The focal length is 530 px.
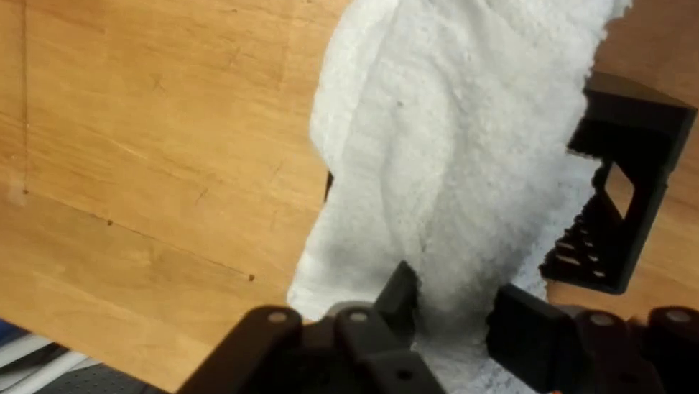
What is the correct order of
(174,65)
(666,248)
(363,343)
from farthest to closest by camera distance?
1. (174,65)
2. (666,248)
3. (363,343)

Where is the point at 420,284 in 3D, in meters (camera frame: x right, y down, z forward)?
(0.020, 0.024, 0.145)

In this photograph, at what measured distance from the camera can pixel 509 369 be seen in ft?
0.41

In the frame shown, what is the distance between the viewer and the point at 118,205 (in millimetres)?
441

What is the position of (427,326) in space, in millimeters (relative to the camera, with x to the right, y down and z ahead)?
(18, 30, 122)

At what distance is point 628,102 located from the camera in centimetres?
19.9

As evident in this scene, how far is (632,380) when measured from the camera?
0.297 feet

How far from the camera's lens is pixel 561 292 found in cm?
36.1

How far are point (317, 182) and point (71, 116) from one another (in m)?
0.21

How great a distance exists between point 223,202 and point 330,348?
0.32 metres

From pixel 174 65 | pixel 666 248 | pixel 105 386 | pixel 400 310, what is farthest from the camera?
pixel 105 386

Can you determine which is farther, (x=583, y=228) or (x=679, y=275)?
(x=679, y=275)

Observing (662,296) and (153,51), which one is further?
(153,51)

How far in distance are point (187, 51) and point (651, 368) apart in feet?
1.19

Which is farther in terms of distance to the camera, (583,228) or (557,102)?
(583,228)

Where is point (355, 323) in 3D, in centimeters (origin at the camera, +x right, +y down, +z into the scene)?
(0.1, 2.9, 11.9)

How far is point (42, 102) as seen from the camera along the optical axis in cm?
43.2

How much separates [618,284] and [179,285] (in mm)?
349

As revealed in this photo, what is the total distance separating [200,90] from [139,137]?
0.07 m

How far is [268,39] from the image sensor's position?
1.194 ft

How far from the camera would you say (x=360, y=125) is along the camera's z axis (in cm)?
16.0

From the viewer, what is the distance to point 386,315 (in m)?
0.13

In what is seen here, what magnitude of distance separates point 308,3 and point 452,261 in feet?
0.86
